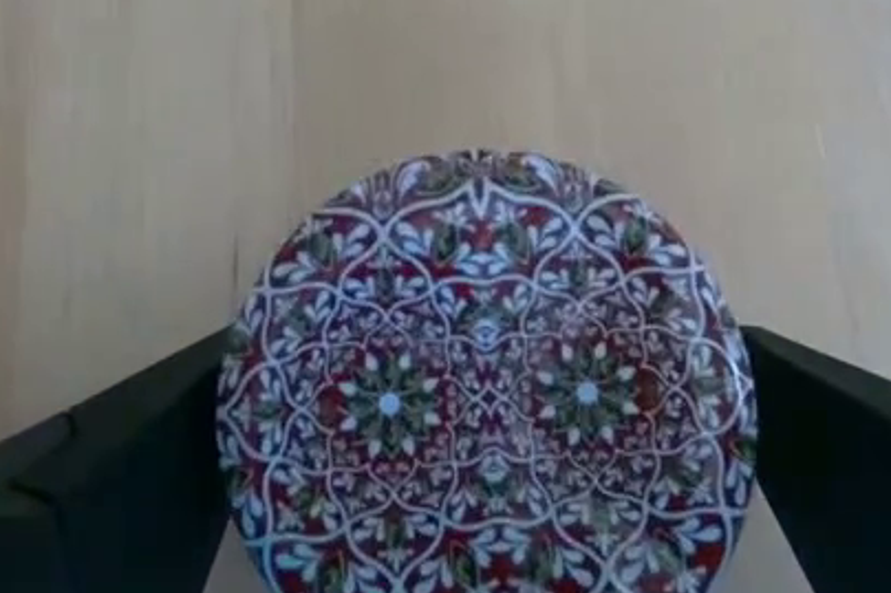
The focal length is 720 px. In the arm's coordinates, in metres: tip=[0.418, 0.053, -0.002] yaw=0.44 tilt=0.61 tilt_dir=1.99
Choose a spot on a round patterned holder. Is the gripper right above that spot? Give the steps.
Round patterned holder: pixel (486, 391)
Going straight down, the gripper lands at: (505, 356)
Gap right in the image ≈ -0.005 m
Gap up in the image ≈ -0.006 m
Image right, in the arm's axes = (cos(yaw), sin(yaw)) = (cos(0.44), sin(0.44)) = (0.905, 0.426)
Image up, in the arm's axes = (-sin(yaw), cos(yaw)) = (-0.426, 0.905)
Move = gap right × image right + gap up × image up = -0.005 × (0.905, 0.426) + (-0.006) × (-0.426, 0.905) = (-0.002, -0.008) m
Target = tip + move = (0.418, 0.053) + (-0.002, -0.008) = (0.416, 0.045) m
Distance to move = √((-0.002)² + (-0.008)²) = 0.008 m
Lined up (within 0.02 m)? 0.008 < 0.02, so yes
